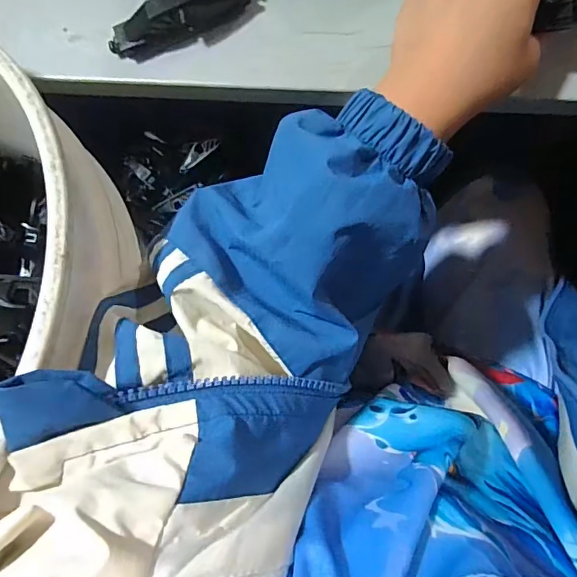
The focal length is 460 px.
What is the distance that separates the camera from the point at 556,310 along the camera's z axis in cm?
34.1

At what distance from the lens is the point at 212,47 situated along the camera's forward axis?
0.25 meters

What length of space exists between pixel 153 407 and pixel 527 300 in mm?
308

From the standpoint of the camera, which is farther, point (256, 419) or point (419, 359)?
point (419, 359)

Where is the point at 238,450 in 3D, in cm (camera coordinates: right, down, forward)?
(-1.7, 5.4, 15.6)

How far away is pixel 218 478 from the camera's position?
0.15 m

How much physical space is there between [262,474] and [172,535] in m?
0.04

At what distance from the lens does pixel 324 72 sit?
0.798ft

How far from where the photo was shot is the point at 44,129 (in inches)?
7.12

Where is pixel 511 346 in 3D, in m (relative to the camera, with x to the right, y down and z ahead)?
(0.172, 0.045, 0.360)

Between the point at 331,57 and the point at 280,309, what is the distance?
0.14 m

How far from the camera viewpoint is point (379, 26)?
238 millimetres

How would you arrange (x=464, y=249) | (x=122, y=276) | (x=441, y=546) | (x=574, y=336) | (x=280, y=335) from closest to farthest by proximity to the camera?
(x=441, y=546), (x=280, y=335), (x=122, y=276), (x=574, y=336), (x=464, y=249)

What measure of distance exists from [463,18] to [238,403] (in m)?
0.18

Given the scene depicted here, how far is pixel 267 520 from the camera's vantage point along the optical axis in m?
0.15

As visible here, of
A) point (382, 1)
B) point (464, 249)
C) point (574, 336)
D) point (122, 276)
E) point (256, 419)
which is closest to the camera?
point (256, 419)

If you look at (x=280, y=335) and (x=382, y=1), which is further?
(x=382, y=1)

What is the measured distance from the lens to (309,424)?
0.19 m

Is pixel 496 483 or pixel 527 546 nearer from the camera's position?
pixel 527 546

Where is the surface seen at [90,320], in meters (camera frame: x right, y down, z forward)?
(-0.083, 0.014, 0.193)

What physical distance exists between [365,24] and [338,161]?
0.11 m

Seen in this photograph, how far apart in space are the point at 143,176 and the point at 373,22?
0.51 m

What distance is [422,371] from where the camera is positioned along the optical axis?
32.9 centimetres
